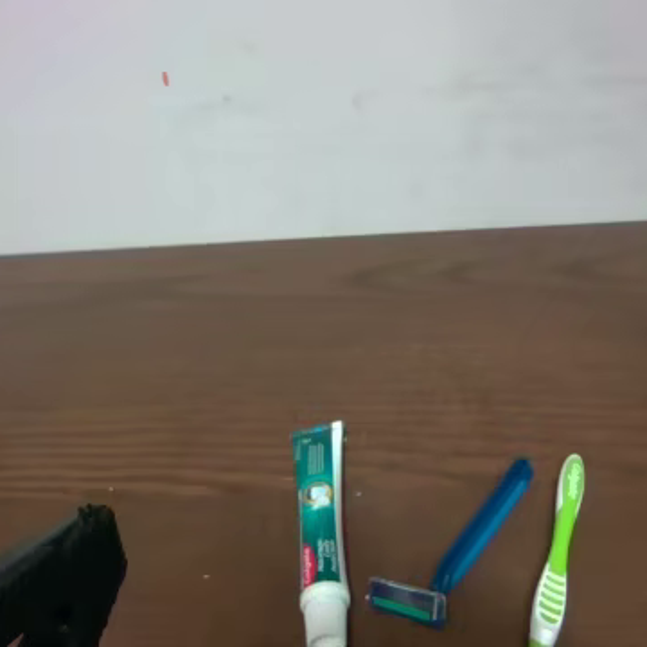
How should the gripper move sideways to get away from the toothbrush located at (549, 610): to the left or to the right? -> Left
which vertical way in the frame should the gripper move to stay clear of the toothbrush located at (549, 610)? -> Up
